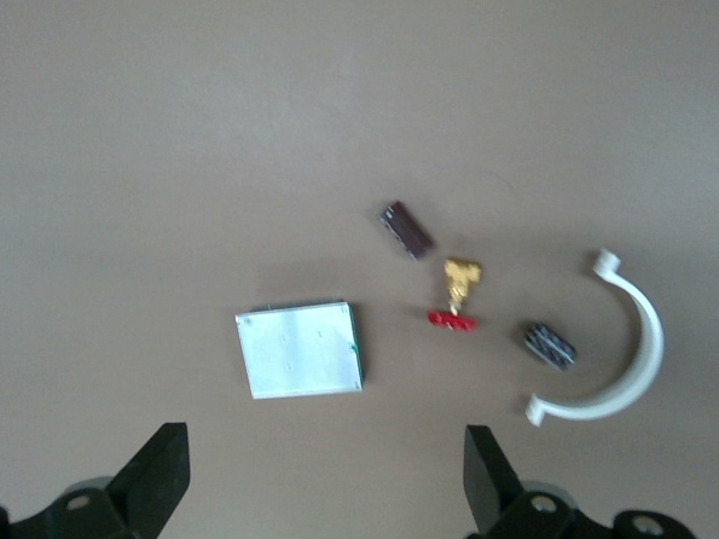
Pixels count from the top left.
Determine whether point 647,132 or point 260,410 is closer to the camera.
point 647,132
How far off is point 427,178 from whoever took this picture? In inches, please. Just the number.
19.6
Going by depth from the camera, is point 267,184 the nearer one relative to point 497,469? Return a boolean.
False
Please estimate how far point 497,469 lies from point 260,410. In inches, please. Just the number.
19.6
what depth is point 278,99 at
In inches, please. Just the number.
19.8
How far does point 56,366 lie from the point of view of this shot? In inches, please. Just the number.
23.8
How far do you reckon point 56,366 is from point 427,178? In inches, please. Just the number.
20.9
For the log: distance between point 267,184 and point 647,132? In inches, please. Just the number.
15.4
